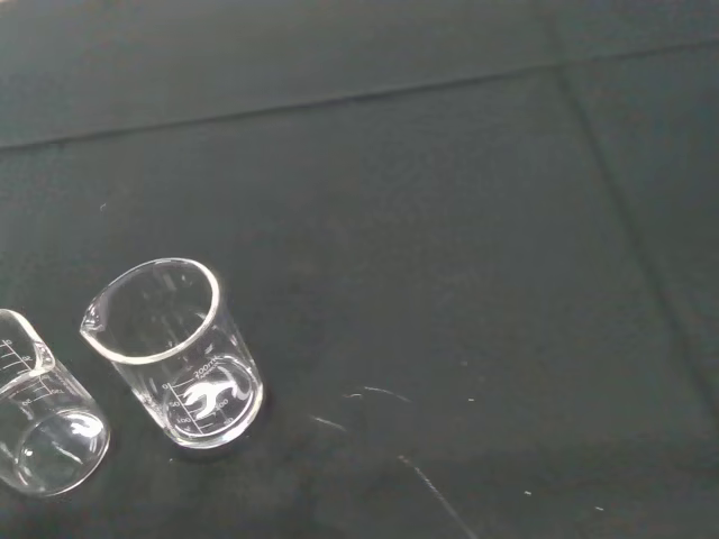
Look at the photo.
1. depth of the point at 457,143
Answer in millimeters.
approximately 541mm
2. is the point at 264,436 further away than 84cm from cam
no
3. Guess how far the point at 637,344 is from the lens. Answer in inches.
approximately 15.8in
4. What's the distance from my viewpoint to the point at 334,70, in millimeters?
approximately 635mm
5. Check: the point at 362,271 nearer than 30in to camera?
yes
